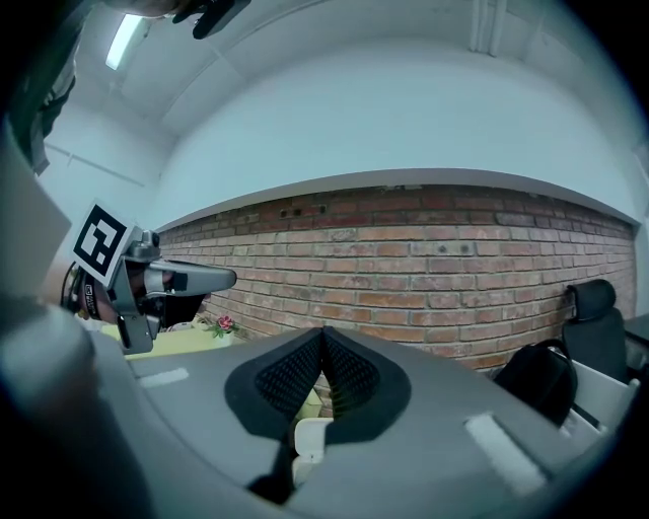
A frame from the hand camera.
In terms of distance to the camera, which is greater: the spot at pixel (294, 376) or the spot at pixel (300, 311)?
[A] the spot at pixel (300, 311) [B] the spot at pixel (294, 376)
A
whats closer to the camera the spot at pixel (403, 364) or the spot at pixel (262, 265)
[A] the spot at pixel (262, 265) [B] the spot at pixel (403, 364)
B
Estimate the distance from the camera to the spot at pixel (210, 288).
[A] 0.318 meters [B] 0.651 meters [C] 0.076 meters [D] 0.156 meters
D
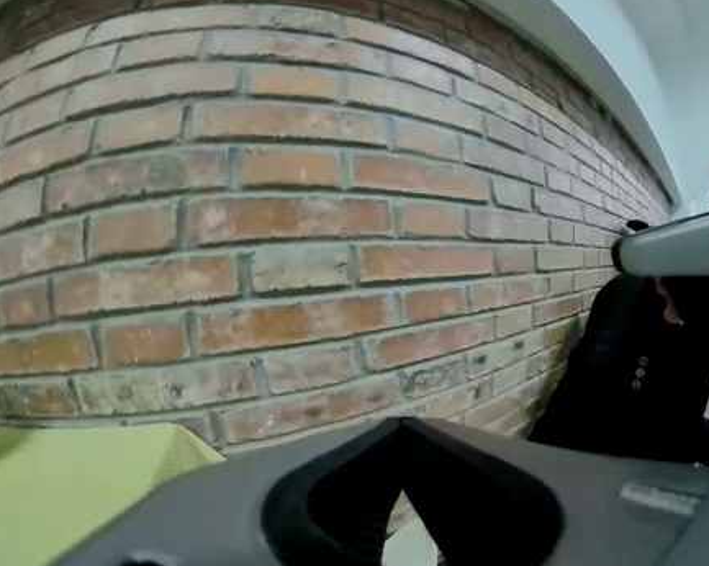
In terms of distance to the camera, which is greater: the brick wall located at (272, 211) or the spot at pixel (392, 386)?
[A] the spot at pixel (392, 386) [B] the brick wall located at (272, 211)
A
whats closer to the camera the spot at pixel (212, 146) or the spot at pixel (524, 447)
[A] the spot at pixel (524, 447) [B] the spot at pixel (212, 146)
A
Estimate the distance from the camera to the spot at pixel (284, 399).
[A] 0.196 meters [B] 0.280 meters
B
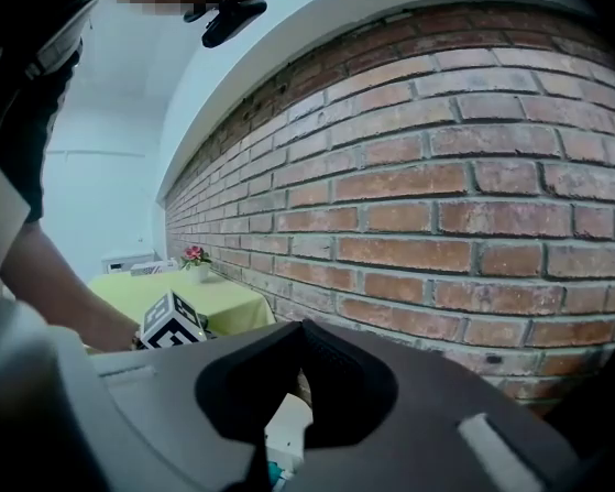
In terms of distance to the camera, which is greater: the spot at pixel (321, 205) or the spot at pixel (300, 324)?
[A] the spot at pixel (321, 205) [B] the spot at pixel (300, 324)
A
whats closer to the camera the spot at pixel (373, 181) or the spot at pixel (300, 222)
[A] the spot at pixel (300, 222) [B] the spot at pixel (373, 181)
B
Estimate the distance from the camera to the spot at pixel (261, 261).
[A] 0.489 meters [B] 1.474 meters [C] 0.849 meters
A
